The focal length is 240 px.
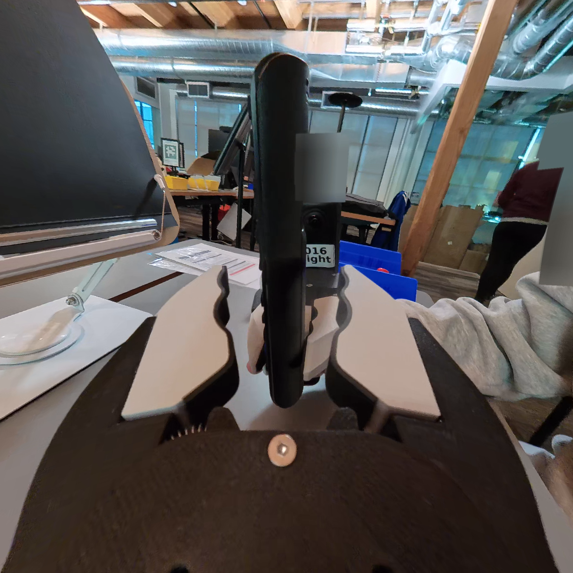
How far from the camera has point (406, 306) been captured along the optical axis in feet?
1.123

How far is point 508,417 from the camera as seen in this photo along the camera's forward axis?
4.184 ft

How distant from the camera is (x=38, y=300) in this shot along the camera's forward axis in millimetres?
375

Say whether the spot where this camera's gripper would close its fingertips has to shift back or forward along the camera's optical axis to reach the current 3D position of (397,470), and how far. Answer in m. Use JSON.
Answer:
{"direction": "back", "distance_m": 0.097}

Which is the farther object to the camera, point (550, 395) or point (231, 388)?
point (550, 395)

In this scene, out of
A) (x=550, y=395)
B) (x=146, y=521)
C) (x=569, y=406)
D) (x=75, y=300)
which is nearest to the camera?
(x=146, y=521)

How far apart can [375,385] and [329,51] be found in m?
5.277

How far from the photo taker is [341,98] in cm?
277.6

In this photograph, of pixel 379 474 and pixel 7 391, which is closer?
pixel 379 474

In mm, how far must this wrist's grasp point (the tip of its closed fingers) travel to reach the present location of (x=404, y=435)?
103

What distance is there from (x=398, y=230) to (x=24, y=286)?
211.7 cm

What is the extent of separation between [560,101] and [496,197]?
1.423 metres

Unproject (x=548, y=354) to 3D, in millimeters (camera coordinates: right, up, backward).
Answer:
(315, -81, -289)

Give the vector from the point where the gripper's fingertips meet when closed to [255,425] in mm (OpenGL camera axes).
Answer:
(-30, -148, -95)

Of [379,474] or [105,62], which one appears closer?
[379,474]

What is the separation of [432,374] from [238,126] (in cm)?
112.9

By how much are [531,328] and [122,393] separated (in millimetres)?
417

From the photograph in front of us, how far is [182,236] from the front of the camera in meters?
3.401

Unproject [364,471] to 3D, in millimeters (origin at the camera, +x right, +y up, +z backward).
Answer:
(15, -36, -47)

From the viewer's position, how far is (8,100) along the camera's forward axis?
202mm

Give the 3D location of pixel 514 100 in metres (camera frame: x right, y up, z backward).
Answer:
(3.648, 2.980, -3.843)

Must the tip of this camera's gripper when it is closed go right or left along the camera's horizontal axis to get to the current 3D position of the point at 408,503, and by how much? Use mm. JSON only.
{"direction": "right", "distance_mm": 23}

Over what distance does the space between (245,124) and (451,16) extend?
338.1 centimetres

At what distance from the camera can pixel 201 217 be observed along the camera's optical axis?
4977 mm

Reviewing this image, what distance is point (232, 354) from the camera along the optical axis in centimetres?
7.6

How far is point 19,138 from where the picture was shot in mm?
204

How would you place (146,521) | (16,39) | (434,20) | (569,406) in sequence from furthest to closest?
(434,20) → (569,406) → (16,39) → (146,521)
